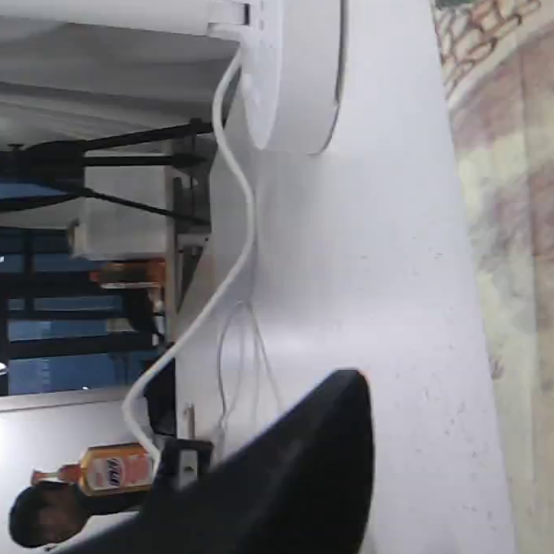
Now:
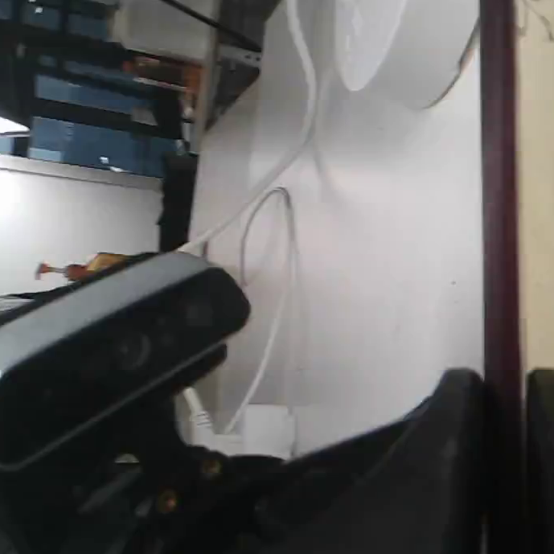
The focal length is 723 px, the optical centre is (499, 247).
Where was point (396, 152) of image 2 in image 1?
[303, 193]
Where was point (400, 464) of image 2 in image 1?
on the gripper
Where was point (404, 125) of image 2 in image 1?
[303, 168]
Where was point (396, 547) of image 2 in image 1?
on the gripper
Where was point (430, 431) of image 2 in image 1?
on the gripper
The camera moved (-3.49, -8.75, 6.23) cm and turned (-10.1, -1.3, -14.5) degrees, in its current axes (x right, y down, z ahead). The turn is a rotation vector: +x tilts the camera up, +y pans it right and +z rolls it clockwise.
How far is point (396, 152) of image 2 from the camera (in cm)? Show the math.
Match in image 1: (303, 193)
Lens distortion: small
Without the rotation = (303, 193) rotated by (10.1, 1.3, 14.5) degrees = (350, 16)
Parallax in y = 16 − 152 = -136 px
Pixels from centre = 16 − 247 = -231 px
Depth = (focal length × move down − pixels from centre × move ahead) ÷ parallax = (723 × (-8.75) − (-231) × 6.23) ÷ (-136) = (-6326.25 − (-1439.13)) ÷ (-136) = -4887.12 ÷ (-136) = 35.9 cm
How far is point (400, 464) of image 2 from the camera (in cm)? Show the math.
Match in image 1: it moves with the camera, so can't triangulate
Depth by eye ≈ 8.3 cm
